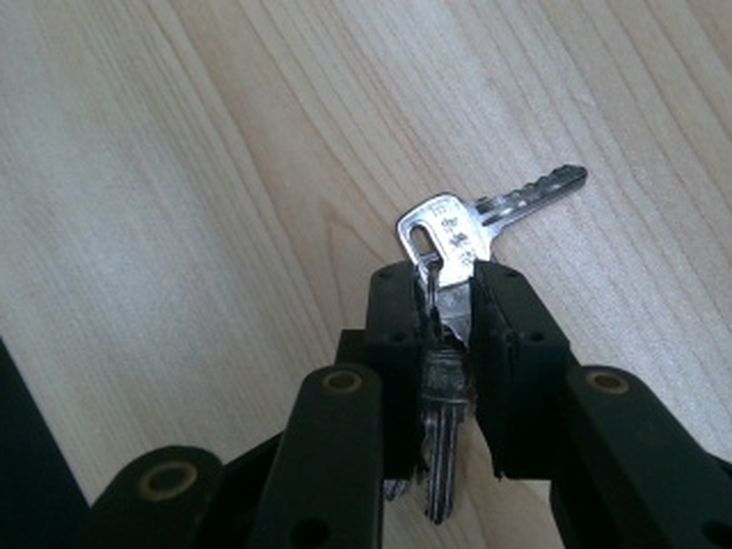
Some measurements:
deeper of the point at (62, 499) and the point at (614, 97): the point at (62, 499)
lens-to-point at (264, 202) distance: 140 mm
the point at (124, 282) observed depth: 145 mm
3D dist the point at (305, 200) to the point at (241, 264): 25 mm
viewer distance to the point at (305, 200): 138 mm
